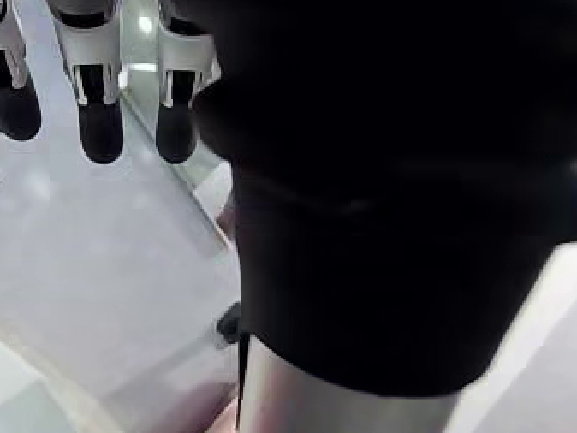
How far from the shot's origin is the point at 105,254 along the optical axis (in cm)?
60.1

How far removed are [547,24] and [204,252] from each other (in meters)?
0.68

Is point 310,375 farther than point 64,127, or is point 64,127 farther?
point 64,127

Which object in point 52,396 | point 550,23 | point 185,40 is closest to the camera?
point 550,23

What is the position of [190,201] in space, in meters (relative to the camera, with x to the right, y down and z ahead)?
(-0.131, -0.020, 0.669)

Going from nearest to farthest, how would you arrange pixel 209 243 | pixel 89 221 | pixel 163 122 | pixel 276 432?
pixel 276 432, pixel 163 122, pixel 89 221, pixel 209 243

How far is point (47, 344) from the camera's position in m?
0.58

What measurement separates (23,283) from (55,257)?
0.04 metres

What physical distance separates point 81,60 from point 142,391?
2.108 ft

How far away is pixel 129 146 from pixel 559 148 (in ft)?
1.89

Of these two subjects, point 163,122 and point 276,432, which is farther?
point 163,122

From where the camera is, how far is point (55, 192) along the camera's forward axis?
0.54 meters

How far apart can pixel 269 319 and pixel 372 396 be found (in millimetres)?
15

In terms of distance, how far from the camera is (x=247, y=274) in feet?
0.22

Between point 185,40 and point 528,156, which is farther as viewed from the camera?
point 185,40

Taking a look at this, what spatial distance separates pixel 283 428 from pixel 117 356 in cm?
64.7

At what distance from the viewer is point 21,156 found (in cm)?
50.2

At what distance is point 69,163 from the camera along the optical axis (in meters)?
0.54

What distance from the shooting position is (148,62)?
0.57 meters

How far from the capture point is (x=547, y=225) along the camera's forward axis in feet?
0.19

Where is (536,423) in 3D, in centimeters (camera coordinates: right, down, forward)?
(57.4, 49.2, 133.5)

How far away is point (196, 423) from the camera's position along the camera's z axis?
79.1 centimetres

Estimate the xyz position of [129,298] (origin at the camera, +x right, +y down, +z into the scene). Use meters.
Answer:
(-0.208, 0.107, 0.643)
